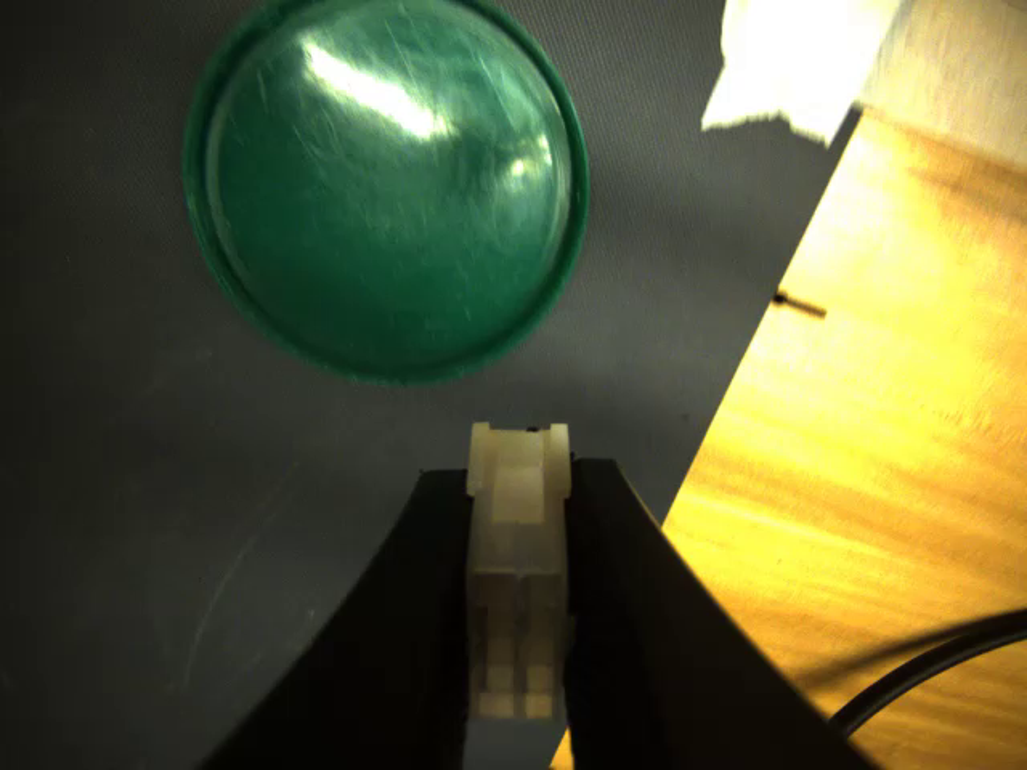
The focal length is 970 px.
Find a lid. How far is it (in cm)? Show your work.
Pixel: (385, 185)
Endpoints: (185, 191), (588, 191)
Size in pixels = 588 − 185 = 403 px
Physical size ≈ 8.0 cm
Distance = focal length × physical size ÷ size in pixels = 970 × 8.0 ÷ 403 = 19.3 cm
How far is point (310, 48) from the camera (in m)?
0.18
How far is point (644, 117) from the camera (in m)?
0.19
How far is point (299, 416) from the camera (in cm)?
21.6
